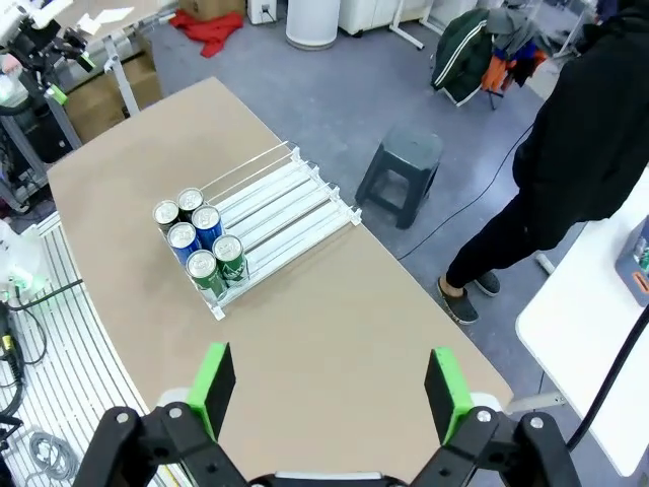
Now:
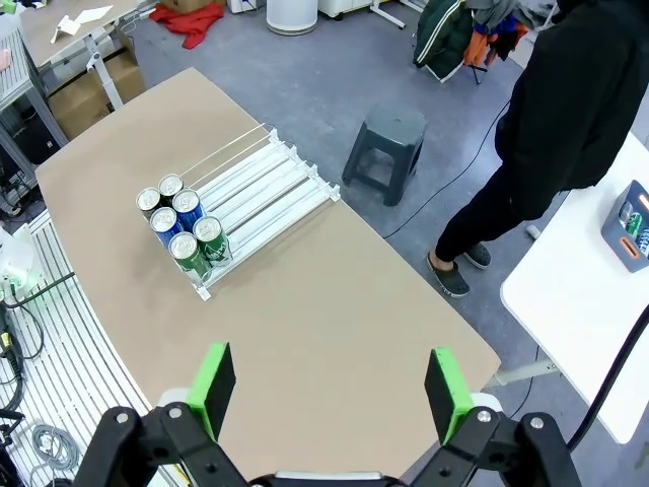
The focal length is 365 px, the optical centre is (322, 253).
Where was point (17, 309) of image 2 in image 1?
[21, 313]
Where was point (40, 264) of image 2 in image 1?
[46, 268]
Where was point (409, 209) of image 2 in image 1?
[420, 233]
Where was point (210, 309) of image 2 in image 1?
[223, 329]
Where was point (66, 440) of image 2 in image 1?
[65, 450]
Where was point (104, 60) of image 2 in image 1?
[122, 62]
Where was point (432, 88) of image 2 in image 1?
[448, 111]
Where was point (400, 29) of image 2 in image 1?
[418, 50]
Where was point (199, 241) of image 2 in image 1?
[218, 261]
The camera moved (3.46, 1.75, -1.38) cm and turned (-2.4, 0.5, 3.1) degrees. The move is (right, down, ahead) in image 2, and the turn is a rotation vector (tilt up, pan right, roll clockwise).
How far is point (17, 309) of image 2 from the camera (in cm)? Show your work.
Same point in image 1: (21, 313)
Lens distortion: too large to triangulate
Depth by eye ~ 78.1 cm
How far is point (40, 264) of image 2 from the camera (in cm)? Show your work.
Same point in image 1: (46, 268)
Lens distortion: too large to triangulate
Depth by eye ~ 84.2 cm
